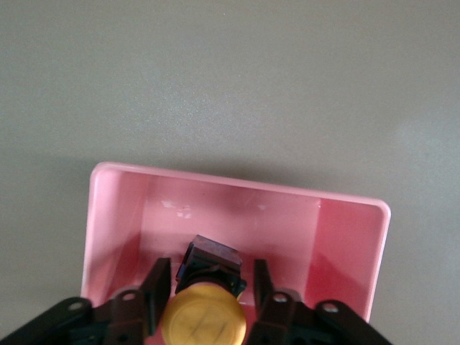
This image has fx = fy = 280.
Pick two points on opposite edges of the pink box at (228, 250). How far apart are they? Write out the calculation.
Real span ≈ 14.2 cm
Edge pixels: (87, 231), (378, 271)
Span in the image = √((378 − 87)² + (271 − 231)²) = 294 px
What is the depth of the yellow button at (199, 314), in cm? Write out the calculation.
Real span ≈ 3.7 cm
Edge pixels: (164, 314), (244, 314)
Span in the image = 244 − 164 = 80 px
Depth = focal length × real span ÷ span in the image = 280 × 3.7 ÷ 80 = 12.9 cm
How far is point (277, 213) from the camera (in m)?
0.20
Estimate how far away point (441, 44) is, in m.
0.20
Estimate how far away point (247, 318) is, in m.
0.20
